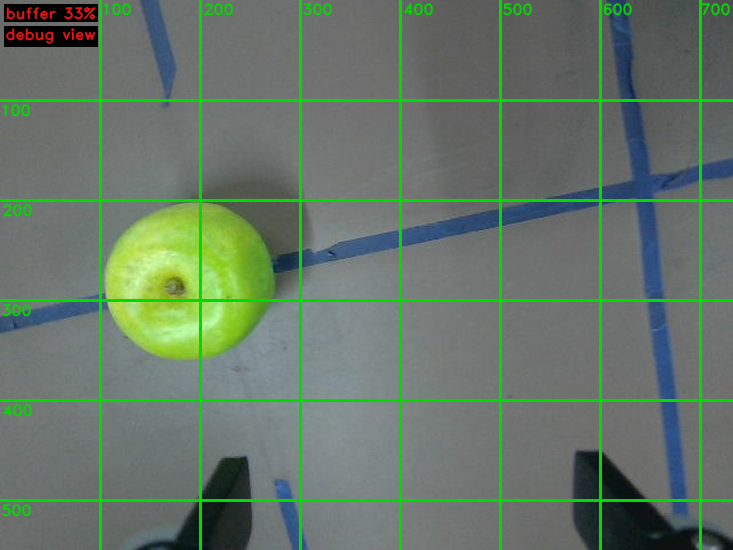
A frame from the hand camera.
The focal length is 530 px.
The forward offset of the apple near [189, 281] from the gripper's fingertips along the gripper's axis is 97 millimeters.
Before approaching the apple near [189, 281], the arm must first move 97 millimeters left and 44 millimeters up.
